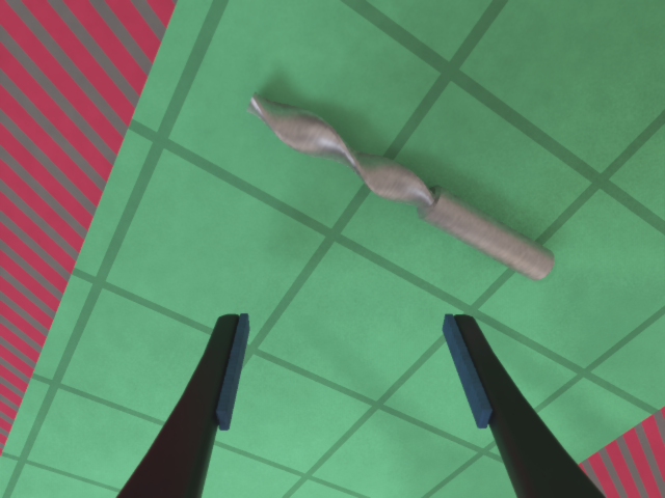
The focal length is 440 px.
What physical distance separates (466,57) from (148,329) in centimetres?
13.1

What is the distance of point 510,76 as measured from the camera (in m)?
0.110

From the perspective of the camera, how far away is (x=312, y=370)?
0.162 m

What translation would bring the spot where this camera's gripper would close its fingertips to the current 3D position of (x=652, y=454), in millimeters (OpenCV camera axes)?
(134, 69, 67)

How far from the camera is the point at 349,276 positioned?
14.1cm

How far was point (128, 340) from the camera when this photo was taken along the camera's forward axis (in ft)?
0.508

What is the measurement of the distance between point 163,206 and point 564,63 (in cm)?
11.5

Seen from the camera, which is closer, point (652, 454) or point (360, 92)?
point (360, 92)

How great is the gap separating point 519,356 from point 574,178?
0.225 feet

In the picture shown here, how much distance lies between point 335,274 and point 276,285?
0.064 feet

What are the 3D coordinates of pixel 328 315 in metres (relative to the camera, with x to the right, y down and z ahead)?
(-0.001, 0.023, 0.149)

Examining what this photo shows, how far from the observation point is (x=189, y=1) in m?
0.102

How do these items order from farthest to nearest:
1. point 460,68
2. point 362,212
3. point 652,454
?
1. point 652,454
2. point 362,212
3. point 460,68

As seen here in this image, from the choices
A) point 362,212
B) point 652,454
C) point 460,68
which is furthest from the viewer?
point 652,454

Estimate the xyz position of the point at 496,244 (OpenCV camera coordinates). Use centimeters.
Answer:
(4.6, -0.1, 12.3)

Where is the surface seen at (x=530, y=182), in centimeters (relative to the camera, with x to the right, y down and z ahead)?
(5.7, -1.9, 12.5)

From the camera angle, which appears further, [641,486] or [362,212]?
[641,486]

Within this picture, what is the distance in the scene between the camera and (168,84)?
11.1 cm

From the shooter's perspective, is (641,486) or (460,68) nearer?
(460,68)

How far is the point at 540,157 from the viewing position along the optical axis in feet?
0.397

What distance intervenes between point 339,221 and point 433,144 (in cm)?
3.5

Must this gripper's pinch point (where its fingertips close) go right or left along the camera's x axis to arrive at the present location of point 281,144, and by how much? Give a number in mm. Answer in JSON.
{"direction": "left", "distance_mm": 18}

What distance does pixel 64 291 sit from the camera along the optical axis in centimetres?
14.4

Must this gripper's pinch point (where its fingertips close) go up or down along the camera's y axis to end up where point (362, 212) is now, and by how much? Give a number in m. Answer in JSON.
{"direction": "up", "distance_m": 0.031}

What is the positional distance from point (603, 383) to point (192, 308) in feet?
0.507

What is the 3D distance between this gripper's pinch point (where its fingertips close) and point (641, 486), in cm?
18.2

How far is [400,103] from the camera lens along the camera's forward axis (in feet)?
0.373
